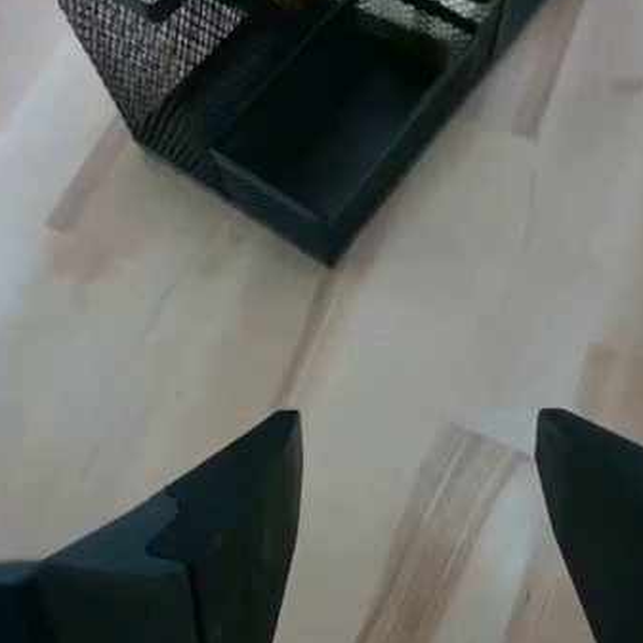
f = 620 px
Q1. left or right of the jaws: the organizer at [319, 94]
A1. left

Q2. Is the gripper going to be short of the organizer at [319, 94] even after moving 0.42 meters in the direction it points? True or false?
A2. false

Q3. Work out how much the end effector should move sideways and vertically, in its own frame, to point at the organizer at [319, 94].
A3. left by 0.030 meters, then up by 0.059 meters

